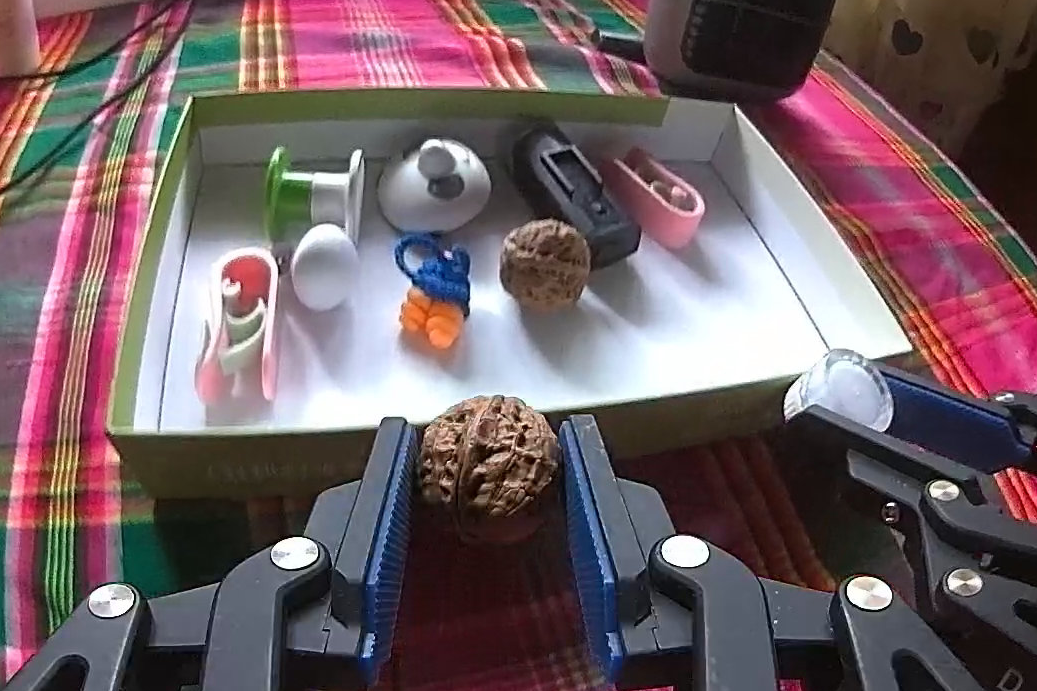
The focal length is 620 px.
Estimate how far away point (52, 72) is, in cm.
27.2
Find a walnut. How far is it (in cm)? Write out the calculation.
Location: (488, 466)
Endpoints: (454, 526), (518, 398)
Size in the image = √((518 − 454)² + (526 − 398)²) = 143 px
True size ≈ 2.7 cm
Distance = focal length × true size ÷ size in the image = 620 × 2.7 ÷ 143 = 11.7 cm
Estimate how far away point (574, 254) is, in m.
0.195
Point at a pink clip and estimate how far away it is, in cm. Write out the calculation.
Location: (656, 197)
Endpoints: (605, 160), (698, 233)
Size in the image = √((698 − 605)² + (233 − 160)²) = 118 px
True size ≈ 4.9 cm
Distance = focal length × true size ÷ size in the image = 620 × 4.9 ÷ 118 = 25.7 cm
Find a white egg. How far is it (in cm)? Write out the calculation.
Location: (323, 265)
Endpoints: (324, 224), (324, 311)
Size in the image = 311 − 224 = 87 px
True size ≈ 2.7 cm
Distance = focal length × true size ÷ size in the image = 620 × 2.7 ÷ 87 = 19.2 cm
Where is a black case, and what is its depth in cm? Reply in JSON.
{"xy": [572, 192], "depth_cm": 22.2}
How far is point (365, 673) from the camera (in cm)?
6.4
